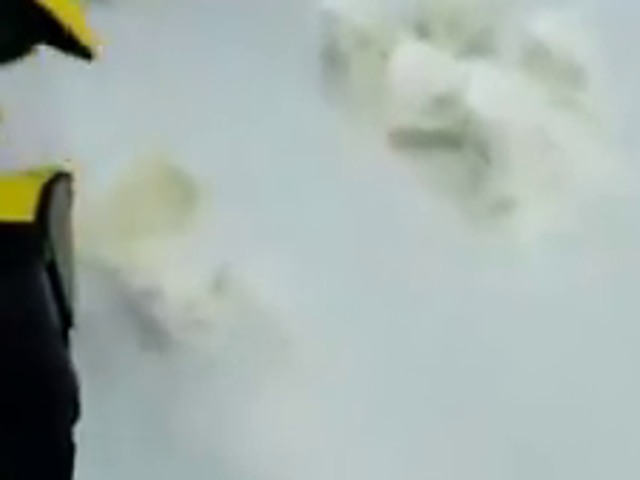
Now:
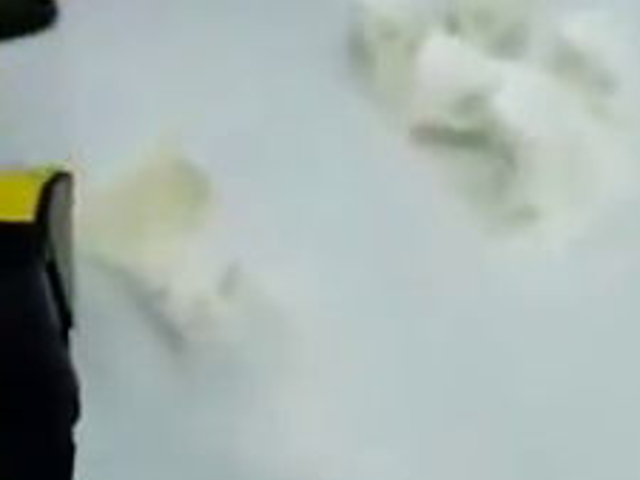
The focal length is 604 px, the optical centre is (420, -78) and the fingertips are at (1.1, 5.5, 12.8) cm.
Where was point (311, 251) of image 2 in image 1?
[297, 253]
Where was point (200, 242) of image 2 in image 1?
[190, 244]
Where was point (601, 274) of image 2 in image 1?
[583, 263]
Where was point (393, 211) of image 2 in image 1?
[375, 212]
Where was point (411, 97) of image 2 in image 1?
[385, 103]
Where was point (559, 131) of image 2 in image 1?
[531, 125]
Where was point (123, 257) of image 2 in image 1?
[117, 258]
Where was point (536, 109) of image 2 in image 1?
[507, 106]
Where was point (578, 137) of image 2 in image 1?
[550, 130]
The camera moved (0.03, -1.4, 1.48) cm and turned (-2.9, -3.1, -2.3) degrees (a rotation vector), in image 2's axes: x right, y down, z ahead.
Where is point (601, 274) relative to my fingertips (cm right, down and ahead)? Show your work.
Match in image 1: (583, 263)
Lens distortion: too large to triangulate
Estimated depth ≈ 26.9 cm
Right of the camera ≈ 9.5 cm
Down from the camera ≈ 18.6 cm
From the fingertips = (right, down, depth) - fingertips = (9.5, 18.6, 26.9) - (1.1, 5.5, 12.8) = (8.4, 13.1, 14.1) cm
Is that point where the fingertips would close? no
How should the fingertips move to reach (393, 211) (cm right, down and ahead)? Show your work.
Match in image 1: (375, 212)
Lens distortion: large, but it mostly cancels out here
Corrected for the turn = (375, 212) rotated by (2.9, 3.1, 2.3) degrees = (398, 173)
Shift in y = 173 - 211 = -38 px
Pixels from centre = 173 - (-78) = 251 px
Depth = (focal length · move down - pixels from centre · move ahead) / shift = (604 · (-1.4) - 251 · 1.48) / (-38) = (-845.6 - 371.48) / (-38) = -1217.08 / (-38) = 32.0 cm
Right of the camera ≈ -1.5 cm
Down from the camera ≈ 16.7 cm
From the fingertips = (right, down, depth) - fingertips = (-1.5, 16.7, 32.0) - (1.1, 5.5, 12.8) = (-2.6, 11.2, 19.2) cm
Is that point where the fingertips would close? no
